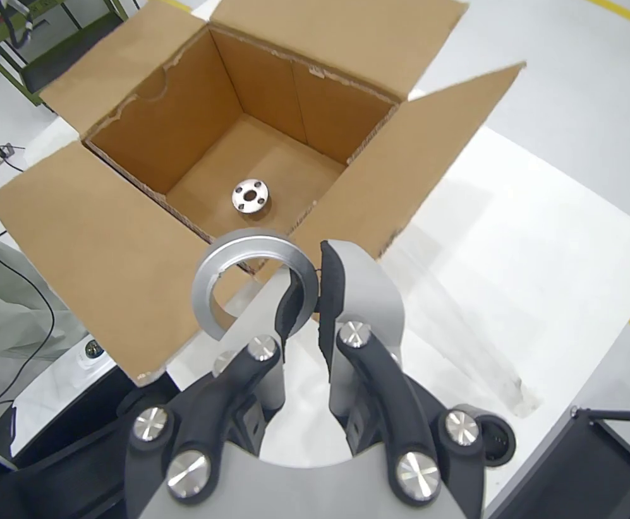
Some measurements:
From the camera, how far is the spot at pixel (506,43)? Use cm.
~133 cm
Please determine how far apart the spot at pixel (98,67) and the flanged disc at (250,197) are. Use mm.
~262 mm
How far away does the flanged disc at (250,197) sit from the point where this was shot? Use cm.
~46 cm
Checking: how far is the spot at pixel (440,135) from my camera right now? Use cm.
~21 cm
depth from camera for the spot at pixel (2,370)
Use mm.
~1062 mm
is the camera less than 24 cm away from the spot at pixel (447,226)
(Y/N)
N
